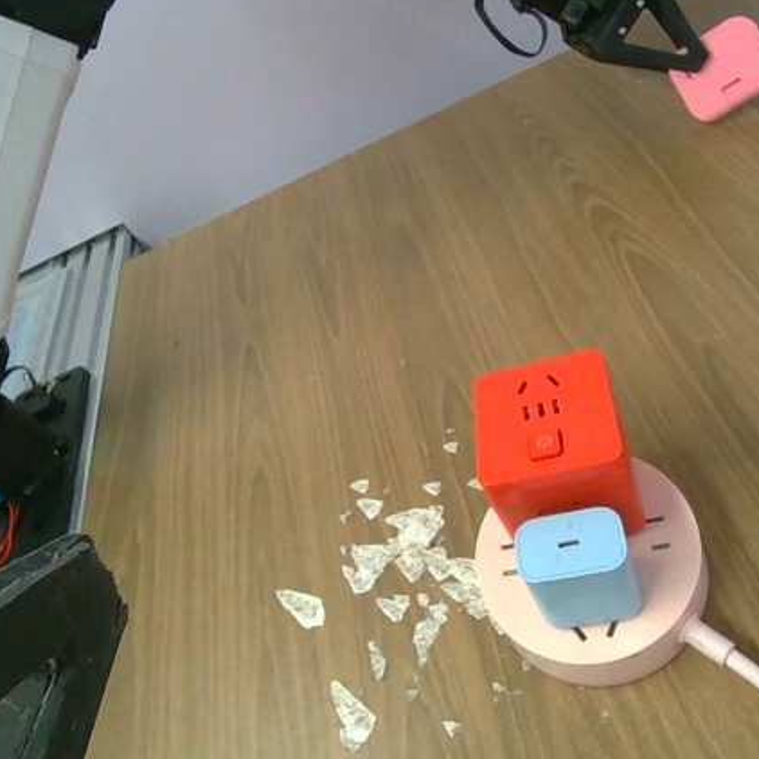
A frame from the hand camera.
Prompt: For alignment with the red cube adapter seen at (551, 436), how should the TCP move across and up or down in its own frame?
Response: The in-plane displacement from the gripper axis to the red cube adapter seen at (551, 436) amounts to 43 mm to the right and 91 mm down.

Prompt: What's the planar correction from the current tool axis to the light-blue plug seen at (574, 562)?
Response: The in-plane displacement from the gripper axis to the light-blue plug seen at (574, 562) amounts to 49 mm to the right and 123 mm down.

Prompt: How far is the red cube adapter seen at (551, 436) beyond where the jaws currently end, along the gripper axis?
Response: 163 mm forward.

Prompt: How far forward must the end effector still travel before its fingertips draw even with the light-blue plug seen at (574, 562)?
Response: Something like 126 mm.

